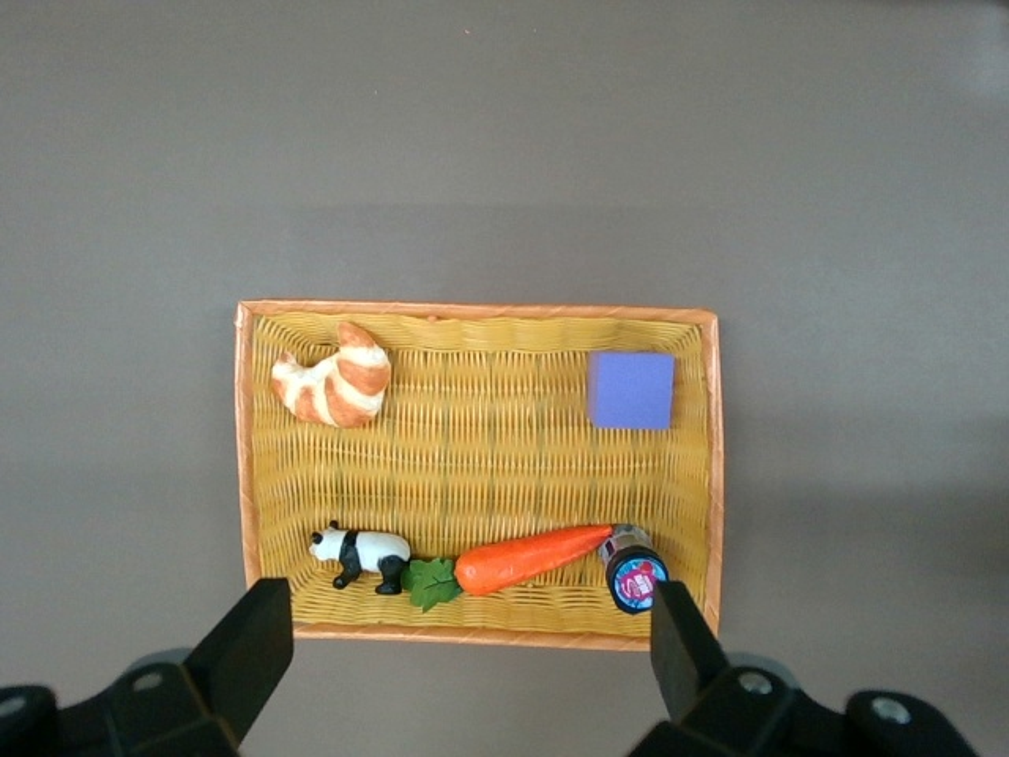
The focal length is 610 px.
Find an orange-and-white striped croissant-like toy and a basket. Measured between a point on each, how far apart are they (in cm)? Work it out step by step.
Orange-and-white striped croissant-like toy: at (338, 393), depth ≈ 51.1 cm
Basket: at (481, 450), depth ≈ 56.1 cm
Gap across the image ≈ 12.9 cm
Depth gap = 56.1 - 51.1 = 5.0 cm
Total distance = √(gap across the image² + depth gap²) = √(12.9² + 5.0²) = 13.8 cm
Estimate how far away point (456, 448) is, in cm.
56.1
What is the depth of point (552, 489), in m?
0.56
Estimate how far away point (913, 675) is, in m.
0.57
